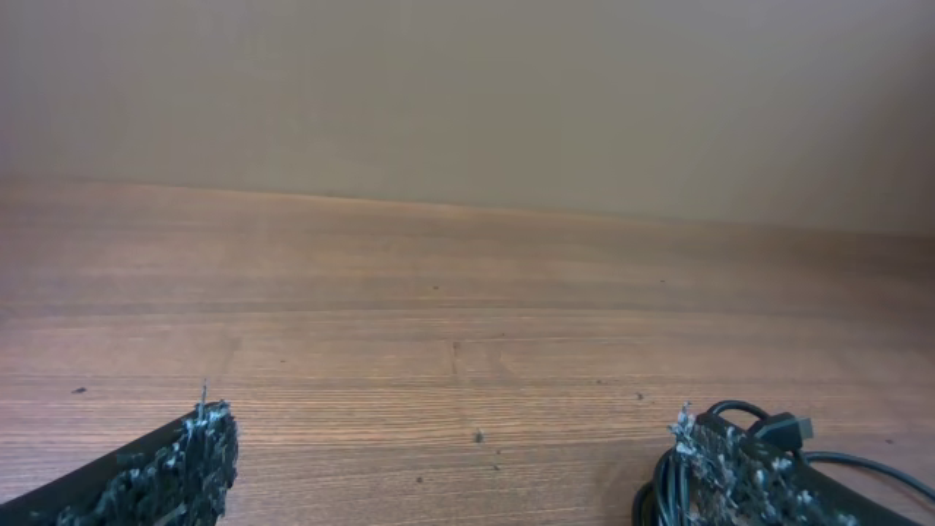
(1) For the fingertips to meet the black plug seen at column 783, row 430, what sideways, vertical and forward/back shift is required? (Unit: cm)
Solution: Travel 18.4 centimeters right, 13.4 centimeters down and 13.2 centimeters forward.
